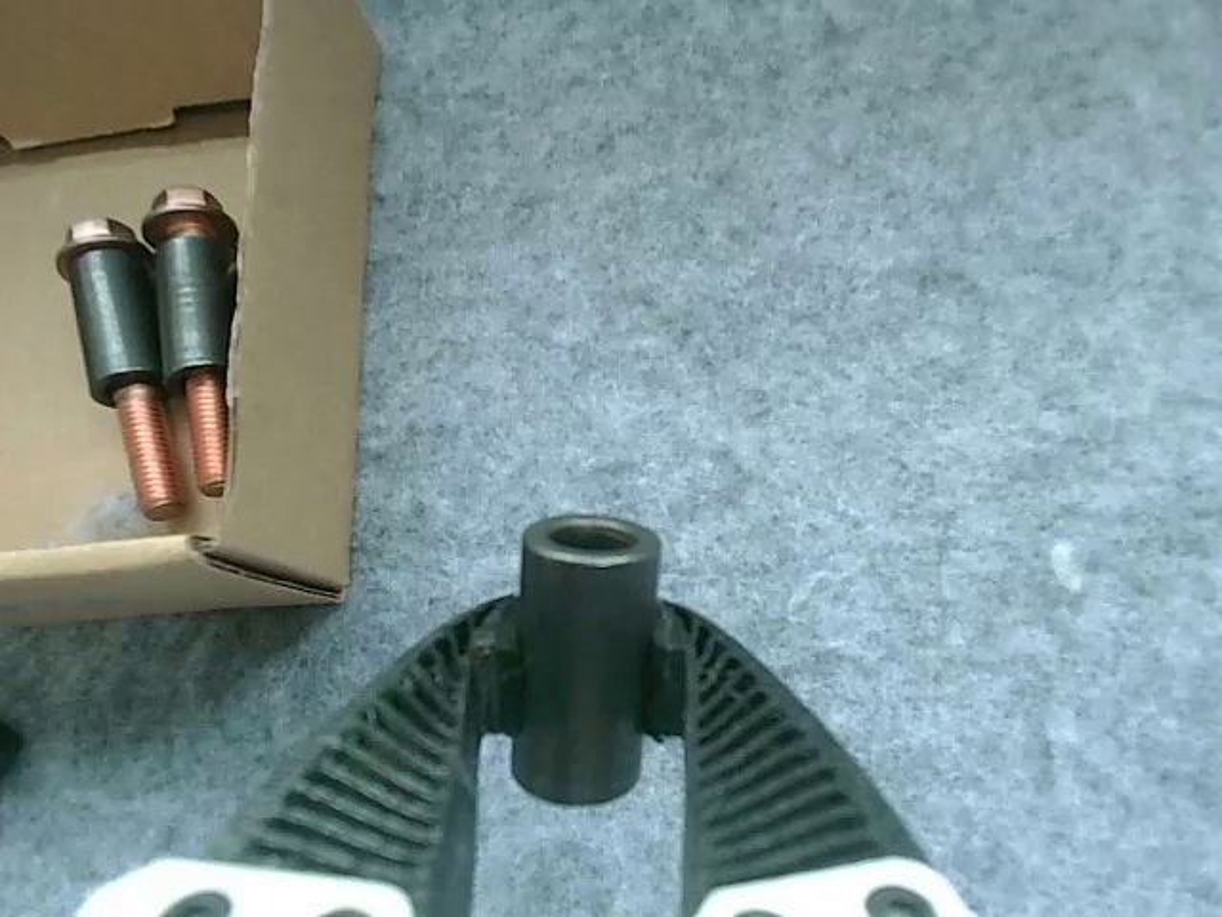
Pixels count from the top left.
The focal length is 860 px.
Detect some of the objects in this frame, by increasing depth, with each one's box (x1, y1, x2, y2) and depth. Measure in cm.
- cardboard box: [0, 0, 378, 623]; 16.8 cm
- copper bolt: [115, 384, 183, 522]; 19.4 cm
- copper bolt: [143, 187, 237, 497]; 19.9 cm

